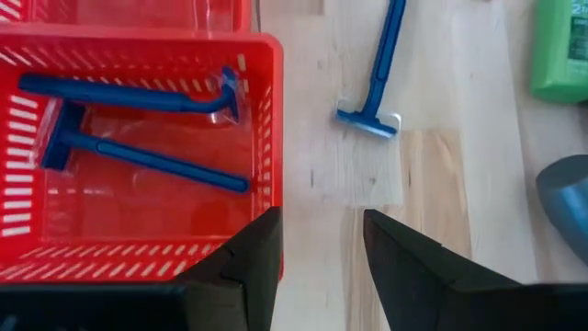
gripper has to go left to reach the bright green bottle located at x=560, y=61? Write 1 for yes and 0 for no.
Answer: 0
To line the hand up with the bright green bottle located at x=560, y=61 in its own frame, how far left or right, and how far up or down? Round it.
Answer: Shift 0.15 m right and 0.06 m up.
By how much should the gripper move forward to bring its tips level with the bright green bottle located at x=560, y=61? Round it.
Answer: Around 0.10 m forward.
